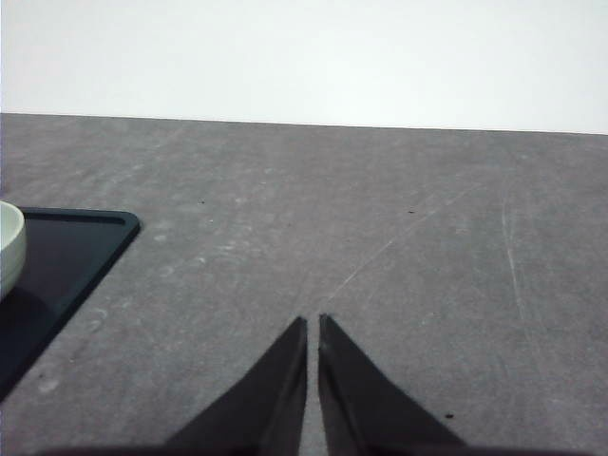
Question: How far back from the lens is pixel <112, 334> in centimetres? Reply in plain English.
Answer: In camera coordinates, pixel <112, 334> has a depth of 30 centimeters.

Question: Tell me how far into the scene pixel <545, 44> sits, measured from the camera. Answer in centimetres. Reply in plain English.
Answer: The range from the camera to pixel <545, 44> is 62 centimeters.

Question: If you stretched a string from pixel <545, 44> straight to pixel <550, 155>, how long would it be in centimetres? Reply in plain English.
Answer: The real-world distance between pixel <545, 44> and pixel <550, 155> is approximately 16 centimeters.

